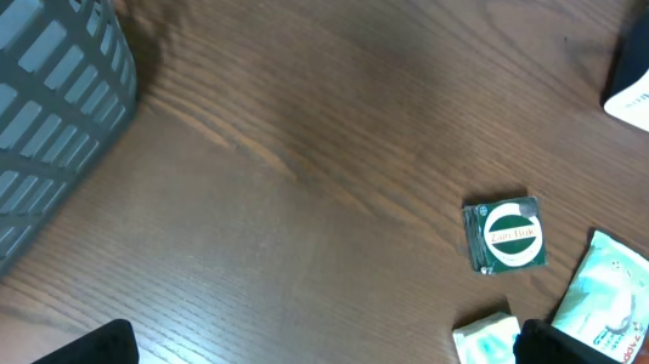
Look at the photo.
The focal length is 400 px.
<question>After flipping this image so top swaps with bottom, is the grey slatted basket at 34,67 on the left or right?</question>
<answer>left</answer>
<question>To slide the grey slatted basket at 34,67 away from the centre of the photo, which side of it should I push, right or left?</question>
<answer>right</answer>
